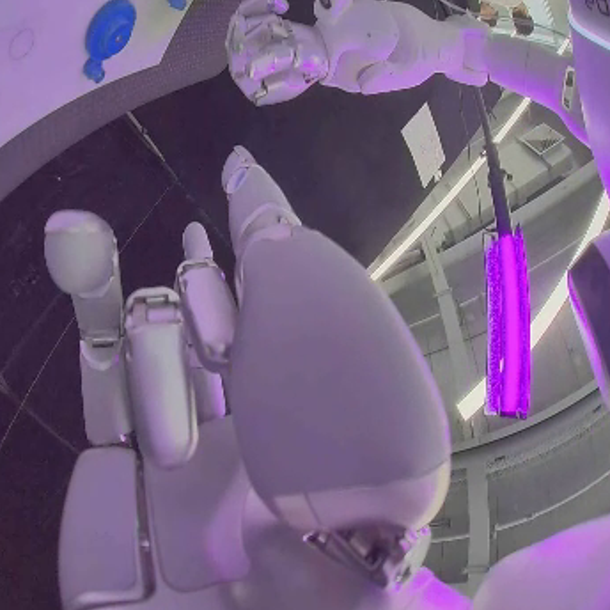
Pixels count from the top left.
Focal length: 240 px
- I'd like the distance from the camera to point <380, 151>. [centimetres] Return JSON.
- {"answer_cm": 102.8}
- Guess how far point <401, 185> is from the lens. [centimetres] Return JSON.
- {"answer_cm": 113.0}
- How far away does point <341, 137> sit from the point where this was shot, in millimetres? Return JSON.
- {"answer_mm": 956}
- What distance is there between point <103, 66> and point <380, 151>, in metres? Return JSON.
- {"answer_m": 1.125}
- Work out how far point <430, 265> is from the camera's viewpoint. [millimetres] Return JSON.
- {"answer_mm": 2691}
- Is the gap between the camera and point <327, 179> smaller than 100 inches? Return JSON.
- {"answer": true}
